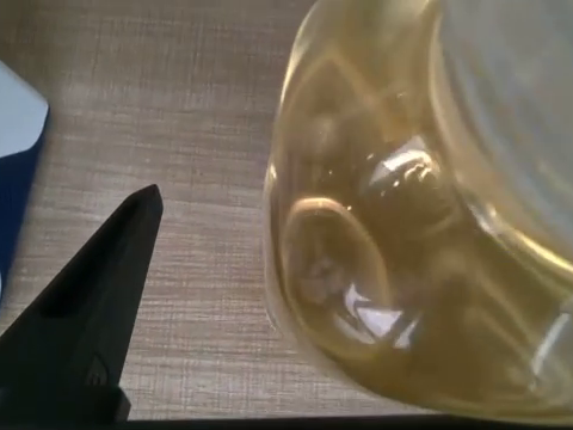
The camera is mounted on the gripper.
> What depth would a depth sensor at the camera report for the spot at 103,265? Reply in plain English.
It's about 8.5 centimetres away.
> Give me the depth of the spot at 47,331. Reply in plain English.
About 7.1 centimetres.
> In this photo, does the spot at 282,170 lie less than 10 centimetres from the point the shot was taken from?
No.
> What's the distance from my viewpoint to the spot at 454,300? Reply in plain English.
Roughly 17.9 centimetres from the viewpoint.
